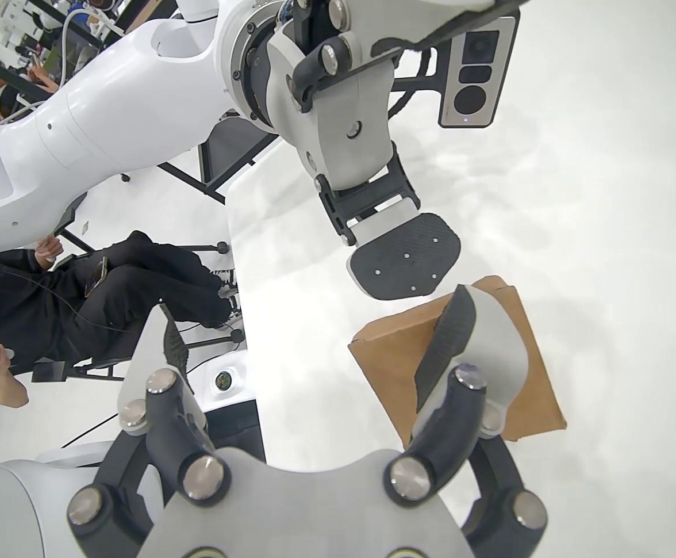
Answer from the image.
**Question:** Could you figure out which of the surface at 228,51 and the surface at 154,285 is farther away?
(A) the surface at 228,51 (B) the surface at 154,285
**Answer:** B

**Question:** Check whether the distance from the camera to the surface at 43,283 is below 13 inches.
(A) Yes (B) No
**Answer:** B

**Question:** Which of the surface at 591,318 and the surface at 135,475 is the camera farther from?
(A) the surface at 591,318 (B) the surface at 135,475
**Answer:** A

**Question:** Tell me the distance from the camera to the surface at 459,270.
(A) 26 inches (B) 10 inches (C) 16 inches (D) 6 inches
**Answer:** B

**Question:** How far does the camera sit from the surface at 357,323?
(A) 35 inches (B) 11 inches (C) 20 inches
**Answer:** B

